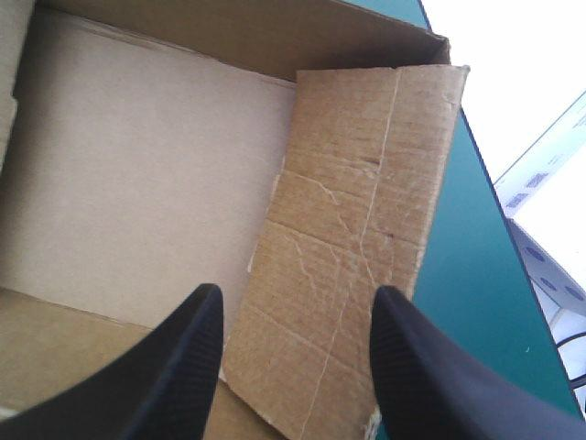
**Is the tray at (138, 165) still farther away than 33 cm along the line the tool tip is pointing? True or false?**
False

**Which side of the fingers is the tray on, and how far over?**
10.0 cm to the left

